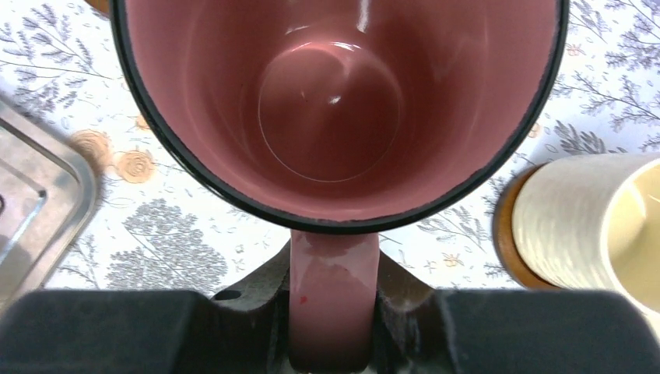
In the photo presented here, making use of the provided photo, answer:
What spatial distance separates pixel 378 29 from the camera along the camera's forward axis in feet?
0.478

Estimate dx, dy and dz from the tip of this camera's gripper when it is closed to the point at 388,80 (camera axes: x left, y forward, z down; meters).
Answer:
(-0.028, 0.016, -0.072)

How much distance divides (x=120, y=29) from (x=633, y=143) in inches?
14.05

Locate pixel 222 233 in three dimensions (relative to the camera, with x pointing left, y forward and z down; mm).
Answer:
(87, 267, 34)

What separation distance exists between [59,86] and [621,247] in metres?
0.461

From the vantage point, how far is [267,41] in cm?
14.1

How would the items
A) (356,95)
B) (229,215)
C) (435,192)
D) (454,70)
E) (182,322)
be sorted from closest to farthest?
1. (182,322)
2. (435,192)
3. (454,70)
4. (356,95)
5. (229,215)

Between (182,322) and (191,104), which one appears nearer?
(182,322)

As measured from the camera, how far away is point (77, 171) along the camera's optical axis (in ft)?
0.849

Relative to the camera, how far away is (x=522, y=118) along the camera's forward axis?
0.067 meters

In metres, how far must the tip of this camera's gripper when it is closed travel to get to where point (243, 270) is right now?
0.143

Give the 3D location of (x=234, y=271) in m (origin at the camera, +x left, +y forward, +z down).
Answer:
(0.078, 0.265, 0.064)

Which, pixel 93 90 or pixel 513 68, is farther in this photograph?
pixel 93 90

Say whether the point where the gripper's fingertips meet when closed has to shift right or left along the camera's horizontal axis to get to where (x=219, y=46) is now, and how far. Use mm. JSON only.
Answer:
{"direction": "left", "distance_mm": 35}

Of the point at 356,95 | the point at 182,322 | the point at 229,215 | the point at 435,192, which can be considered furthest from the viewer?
the point at 229,215

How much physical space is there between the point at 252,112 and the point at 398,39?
7.1 centimetres

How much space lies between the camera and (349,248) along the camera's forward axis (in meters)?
0.078

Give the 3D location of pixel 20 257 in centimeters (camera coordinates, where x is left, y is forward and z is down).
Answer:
(24.6, 26.2, 5.2)

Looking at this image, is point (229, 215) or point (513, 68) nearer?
point (513, 68)

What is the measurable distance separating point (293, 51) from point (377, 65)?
0.134 feet

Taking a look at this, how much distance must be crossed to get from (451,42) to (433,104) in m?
0.023

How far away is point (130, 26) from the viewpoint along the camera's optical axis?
0.202 feet

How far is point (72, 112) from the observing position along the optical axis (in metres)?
0.270

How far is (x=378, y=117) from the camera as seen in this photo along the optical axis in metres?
0.169

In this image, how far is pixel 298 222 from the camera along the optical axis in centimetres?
6.4

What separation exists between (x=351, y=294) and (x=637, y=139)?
12.69 inches

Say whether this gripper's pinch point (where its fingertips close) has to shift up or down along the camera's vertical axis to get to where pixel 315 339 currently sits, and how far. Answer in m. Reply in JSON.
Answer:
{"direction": "down", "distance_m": 0.017}
